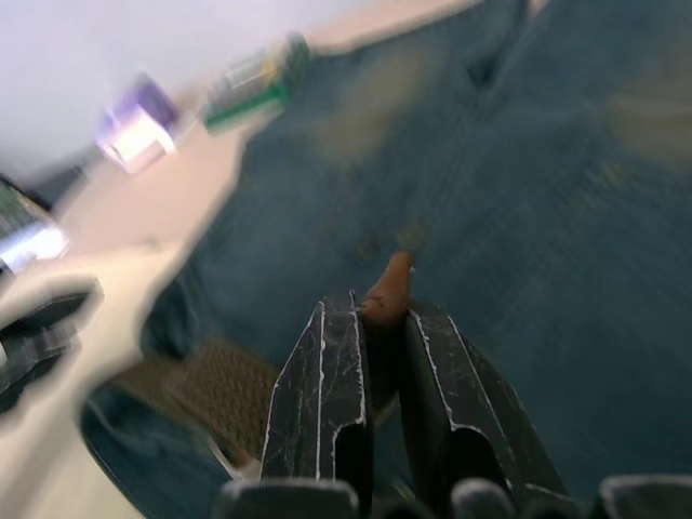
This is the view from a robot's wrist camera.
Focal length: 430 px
### Measured from the camera, is pixel (650,187) farther than pixel (456,200)? (yes/no)
no

### Distance of pixel (520,43) from the lens, in millimeters?
roughly 311 millimeters

### How much farther away does pixel (517,183) sit than pixel (529,297), in millimeters?
roughly 37 millimeters

### camera-to-pixel (142,112) minus camera-to-pixel (657,181), in millimeters?
roughly 392 millimeters

### What's the length of the vector from pixel (520,43) to pixel (142,112), in millimeters?
roughly 513 millimeters

### Determine the distance from pixel (650,187) to pixel (456,200). Use millimeters.
roughly 98 millimeters

